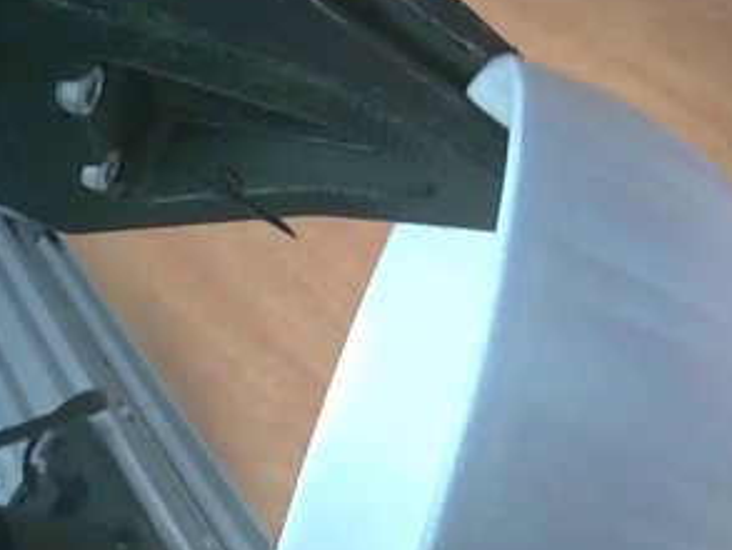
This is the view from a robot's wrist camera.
Prompt: Which object, the surface at <156, 26> or the bowl located at <628, 533>, has more distance to the camera?
Response: surface at <156, 26>

Prompt: Depth of the surface at <196, 333> from the viewer in metres? Just the number.
Response: 0.455

Prompt: Give the depth of the surface at <288, 296> relative to the camera. [metres] Just the number.
Response: 0.420

Prompt: Is the surface at <543, 308> more remote from the camera than the surface at <158, 248>? Reply YES or NO.
Response: NO

Prompt: Can you tell how far the surface at <118, 76> is from the camera in metres? Just the number.
Response: 0.135

Prompt: how far away is the surface at <543, 308> from the bowl located at <628, 533>
[metres] Just the number.
Response: 0.019

